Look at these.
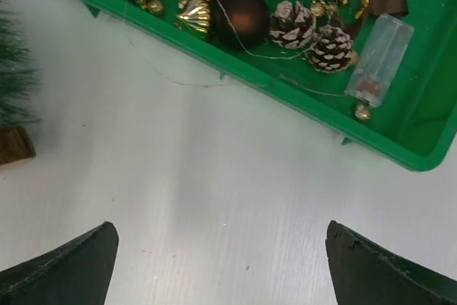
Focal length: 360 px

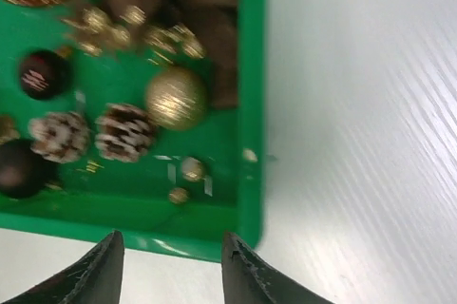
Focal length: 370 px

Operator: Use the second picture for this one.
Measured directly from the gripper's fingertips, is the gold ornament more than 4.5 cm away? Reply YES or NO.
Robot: YES
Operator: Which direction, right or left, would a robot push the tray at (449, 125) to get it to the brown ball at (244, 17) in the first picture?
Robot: left
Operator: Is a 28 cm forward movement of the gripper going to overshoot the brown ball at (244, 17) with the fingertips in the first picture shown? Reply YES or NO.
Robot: YES
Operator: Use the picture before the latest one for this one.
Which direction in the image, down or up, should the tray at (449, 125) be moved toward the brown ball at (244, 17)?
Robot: up
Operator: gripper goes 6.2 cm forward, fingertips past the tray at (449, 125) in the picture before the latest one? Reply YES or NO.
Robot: NO
